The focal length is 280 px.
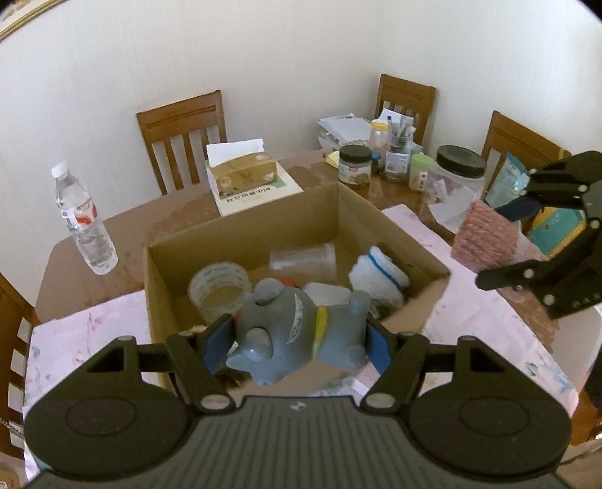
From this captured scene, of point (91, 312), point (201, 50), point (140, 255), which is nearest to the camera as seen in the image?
point (91, 312)

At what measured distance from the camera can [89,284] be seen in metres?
0.417

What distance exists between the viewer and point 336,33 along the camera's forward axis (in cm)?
108.6

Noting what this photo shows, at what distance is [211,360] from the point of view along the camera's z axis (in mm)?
102

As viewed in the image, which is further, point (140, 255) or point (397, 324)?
point (140, 255)

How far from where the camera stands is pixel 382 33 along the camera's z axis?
1.150 meters

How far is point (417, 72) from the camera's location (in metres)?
1.093

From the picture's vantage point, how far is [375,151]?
0.672 metres

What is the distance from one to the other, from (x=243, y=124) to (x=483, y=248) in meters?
1.276

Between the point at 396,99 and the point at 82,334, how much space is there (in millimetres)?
1576

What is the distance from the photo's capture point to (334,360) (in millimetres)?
125

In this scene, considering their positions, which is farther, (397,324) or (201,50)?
(201,50)

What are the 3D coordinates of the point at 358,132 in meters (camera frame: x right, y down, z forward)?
(0.272, -0.537, 1.149)

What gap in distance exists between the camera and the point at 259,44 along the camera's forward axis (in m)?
1.006

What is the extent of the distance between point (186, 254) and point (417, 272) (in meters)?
0.290

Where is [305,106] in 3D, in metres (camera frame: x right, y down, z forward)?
(0.040, -0.750, 1.295)

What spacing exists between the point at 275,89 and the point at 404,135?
906 millimetres

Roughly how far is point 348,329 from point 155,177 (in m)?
1.258

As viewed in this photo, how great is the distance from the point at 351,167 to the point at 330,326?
0.490 meters

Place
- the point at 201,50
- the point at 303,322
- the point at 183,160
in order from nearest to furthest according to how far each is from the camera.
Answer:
the point at 303,322 → the point at 201,50 → the point at 183,160

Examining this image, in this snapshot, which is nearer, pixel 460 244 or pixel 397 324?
pixel 460 244

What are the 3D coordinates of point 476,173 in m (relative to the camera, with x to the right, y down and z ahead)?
(0.284, -0.126, 0.368)

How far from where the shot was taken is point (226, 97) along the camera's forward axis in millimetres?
1108
